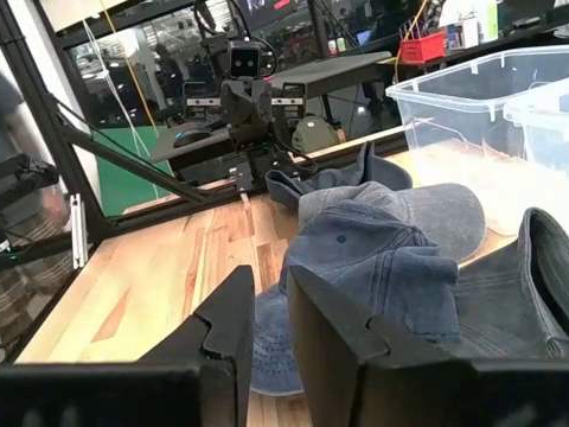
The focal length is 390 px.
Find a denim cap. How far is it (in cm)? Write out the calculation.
Position in the image: (439, 208)
Opposite edges: (315, 190), (487, 228)
Apparent size = sqrt((487 - 315)^2 + (228 - 190)^2) = 176 px
True size ≈ 19.2 cm
Distance from the camera = focal length * true size / apparent size = 390 * 19.2 / 176 = 42.5 cm
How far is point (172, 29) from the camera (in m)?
3.72
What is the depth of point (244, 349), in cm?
7.0
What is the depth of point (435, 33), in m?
2.18
